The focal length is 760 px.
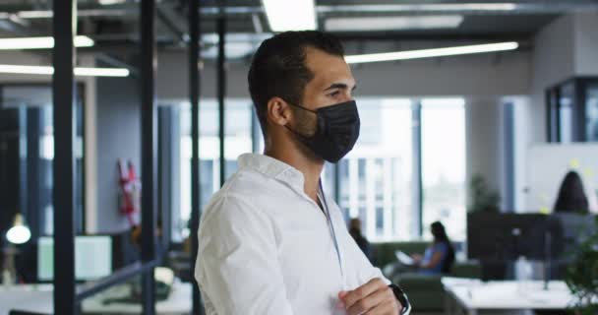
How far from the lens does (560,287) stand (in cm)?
644

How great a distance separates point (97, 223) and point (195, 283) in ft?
15.3

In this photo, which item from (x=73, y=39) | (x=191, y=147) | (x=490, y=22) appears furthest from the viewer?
(x=490, y=22)

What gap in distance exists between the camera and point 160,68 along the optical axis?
1200 centimetres

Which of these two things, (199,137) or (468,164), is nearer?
(199,137)

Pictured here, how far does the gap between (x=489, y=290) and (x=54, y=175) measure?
4262mm

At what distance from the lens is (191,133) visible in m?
6.21

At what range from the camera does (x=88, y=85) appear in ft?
31.6

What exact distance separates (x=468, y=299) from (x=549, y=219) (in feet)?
3.01

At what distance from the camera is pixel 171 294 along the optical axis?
19.6 feet

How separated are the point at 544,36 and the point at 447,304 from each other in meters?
4.82

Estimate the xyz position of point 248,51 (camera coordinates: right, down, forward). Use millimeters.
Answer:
(-667, -1392, 10023)

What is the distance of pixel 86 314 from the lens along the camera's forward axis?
388 centimetres

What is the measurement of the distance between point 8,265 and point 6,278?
67 centimetres

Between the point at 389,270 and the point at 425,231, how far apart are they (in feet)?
10.6

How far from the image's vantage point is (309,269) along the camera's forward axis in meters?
1.29

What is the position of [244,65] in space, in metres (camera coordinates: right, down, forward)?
(-0.85, -1.43, 11.85)

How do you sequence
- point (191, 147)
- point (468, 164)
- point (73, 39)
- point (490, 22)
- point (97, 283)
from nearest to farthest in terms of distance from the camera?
point (73, 39) < point (97, 283) < point (191, 147) < point (490, 22) < point (468, 164)

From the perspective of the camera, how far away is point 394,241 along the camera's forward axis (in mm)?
11352

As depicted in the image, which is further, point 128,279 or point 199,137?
point 199,137

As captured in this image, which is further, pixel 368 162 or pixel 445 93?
pixel 368 162

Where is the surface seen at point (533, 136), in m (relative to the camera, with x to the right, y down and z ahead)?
(3.37, -0.30, 10.95)

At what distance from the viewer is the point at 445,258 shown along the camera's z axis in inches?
358
